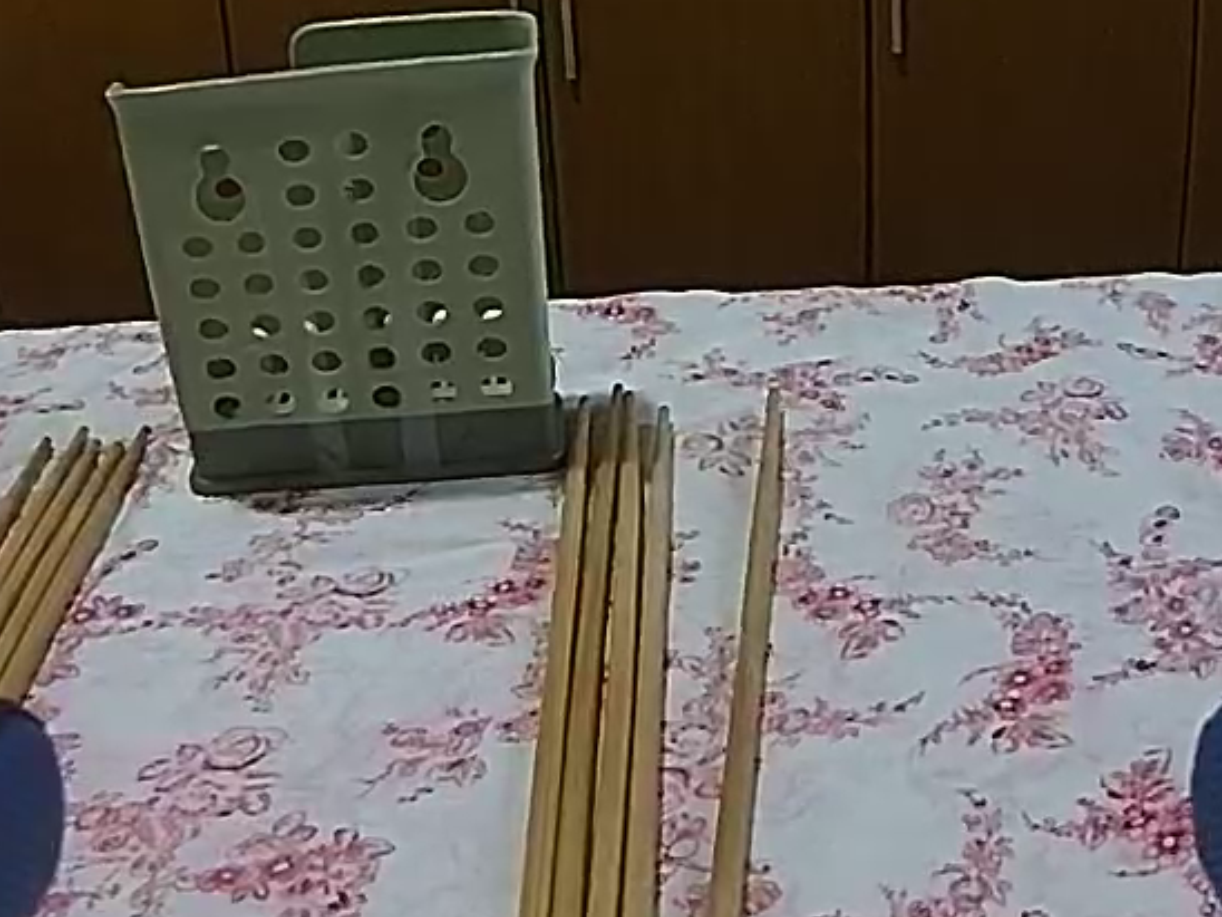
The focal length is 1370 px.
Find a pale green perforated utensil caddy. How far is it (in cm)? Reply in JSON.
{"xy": [335, 221], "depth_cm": 41.8}
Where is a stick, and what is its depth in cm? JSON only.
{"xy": [770, 474], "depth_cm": 44.6}
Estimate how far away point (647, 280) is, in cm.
169.6
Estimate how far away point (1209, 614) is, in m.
0.358
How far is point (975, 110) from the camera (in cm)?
160.9
